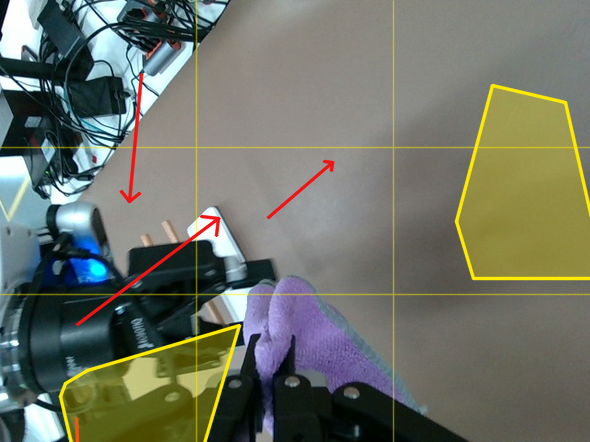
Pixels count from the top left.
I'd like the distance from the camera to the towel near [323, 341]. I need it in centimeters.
15.1 centimetres
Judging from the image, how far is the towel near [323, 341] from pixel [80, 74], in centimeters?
96.9 centimetres
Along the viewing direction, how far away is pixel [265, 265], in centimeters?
29.0 centimetres
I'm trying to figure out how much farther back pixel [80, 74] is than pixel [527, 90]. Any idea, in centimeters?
47.5 centimetres
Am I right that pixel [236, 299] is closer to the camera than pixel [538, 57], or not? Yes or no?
no
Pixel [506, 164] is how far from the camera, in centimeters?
39.9 centimetres
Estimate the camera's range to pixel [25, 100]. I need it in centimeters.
90.9 centimetres
